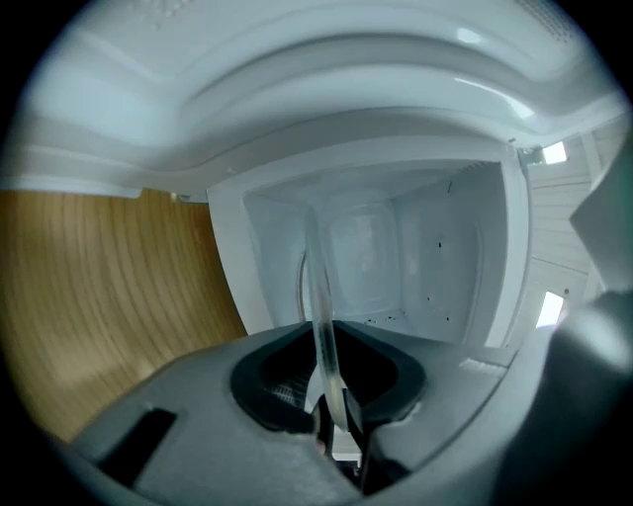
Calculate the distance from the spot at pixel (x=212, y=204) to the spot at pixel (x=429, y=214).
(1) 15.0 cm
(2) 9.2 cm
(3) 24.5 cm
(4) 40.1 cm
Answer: (3)
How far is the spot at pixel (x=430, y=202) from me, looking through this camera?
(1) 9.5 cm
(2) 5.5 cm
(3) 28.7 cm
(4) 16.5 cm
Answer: (4)
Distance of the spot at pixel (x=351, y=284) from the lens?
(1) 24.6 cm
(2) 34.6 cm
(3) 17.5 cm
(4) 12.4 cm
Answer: (2)
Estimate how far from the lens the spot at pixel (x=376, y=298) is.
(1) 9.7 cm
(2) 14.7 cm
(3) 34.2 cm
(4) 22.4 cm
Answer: (3)
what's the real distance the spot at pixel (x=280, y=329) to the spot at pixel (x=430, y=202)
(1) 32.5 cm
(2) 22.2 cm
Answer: (2)
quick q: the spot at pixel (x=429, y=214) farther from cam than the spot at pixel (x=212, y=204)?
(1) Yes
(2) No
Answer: (1)
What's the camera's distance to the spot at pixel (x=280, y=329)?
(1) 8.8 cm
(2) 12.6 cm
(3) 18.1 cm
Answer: (1)
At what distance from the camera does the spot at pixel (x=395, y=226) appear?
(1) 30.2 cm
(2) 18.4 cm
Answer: (1)
